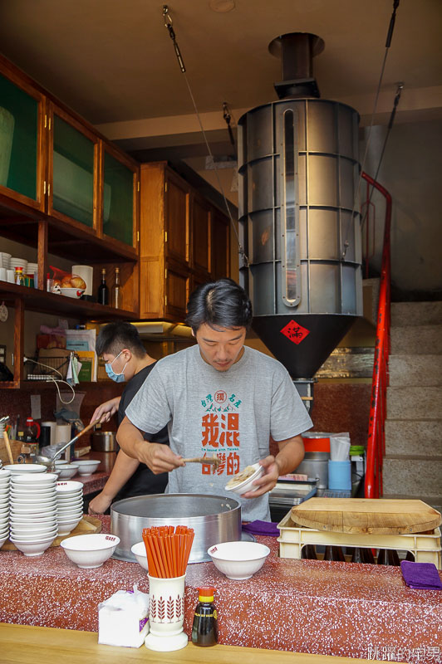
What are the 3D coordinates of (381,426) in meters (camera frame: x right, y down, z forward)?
(1.13, 0.66, 4.18)

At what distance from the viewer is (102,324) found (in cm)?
458

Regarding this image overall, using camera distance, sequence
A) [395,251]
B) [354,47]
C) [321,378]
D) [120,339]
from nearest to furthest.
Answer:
[120,339] → [354,47] → [321,378] → [395,251]

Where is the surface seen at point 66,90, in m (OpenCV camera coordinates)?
(-1.11, -1.72, 4.27)

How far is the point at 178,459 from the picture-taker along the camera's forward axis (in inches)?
69.1

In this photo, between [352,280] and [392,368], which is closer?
[352,280]

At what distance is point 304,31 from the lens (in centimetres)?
362

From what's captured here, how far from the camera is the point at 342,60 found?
393cm

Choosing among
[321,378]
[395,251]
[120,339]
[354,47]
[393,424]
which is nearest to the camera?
[120,339]

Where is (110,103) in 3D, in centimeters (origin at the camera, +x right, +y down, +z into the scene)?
(-82, -170, 443)

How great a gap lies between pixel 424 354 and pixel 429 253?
2132 millimetres

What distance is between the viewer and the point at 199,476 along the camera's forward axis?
2025 millimetres

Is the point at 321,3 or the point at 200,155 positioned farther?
the point at 200,155

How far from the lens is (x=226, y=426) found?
2.06 meters

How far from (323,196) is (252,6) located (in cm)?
115

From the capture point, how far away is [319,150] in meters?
3.71

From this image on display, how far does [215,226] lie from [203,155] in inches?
36.9

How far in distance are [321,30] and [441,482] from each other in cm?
301

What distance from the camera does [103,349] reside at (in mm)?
3191

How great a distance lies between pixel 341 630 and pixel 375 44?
11.6ft

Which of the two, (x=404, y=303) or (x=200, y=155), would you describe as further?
(x=404, y=303)

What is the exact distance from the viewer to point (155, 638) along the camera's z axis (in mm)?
1272

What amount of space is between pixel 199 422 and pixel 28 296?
1706mm
